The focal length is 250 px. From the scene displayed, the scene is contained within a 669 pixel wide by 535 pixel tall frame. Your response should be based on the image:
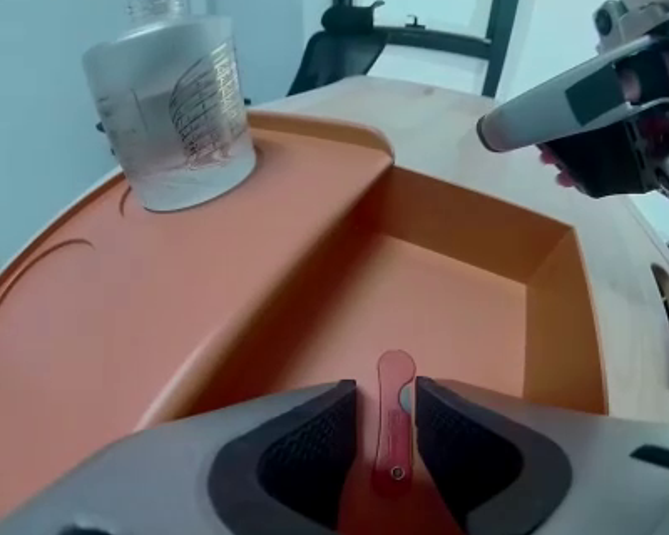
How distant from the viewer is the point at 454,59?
952 millimetres

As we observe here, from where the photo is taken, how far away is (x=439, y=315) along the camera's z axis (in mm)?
135

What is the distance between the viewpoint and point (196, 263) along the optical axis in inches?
3.30

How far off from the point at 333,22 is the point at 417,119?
3.261 ft

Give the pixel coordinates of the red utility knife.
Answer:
(393, 452)

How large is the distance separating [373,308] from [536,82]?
4.697ft

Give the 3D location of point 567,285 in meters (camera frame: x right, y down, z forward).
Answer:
(0.117, 0.010, 0.095)

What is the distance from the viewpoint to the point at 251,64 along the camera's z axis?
1274mm

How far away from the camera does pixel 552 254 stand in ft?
0.389

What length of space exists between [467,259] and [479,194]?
50mm

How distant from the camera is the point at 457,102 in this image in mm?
508

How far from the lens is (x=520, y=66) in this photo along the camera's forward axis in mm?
777

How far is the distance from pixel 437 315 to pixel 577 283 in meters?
0.076

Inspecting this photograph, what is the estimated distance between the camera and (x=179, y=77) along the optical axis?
69 mm

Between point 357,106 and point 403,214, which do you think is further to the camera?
point 357,106

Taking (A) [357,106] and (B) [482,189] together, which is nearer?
(B) [482,189]

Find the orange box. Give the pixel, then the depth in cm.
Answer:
(464, 305), 13.8 cm

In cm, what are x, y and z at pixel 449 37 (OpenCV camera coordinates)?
(51.7, -113.7, 87.9)
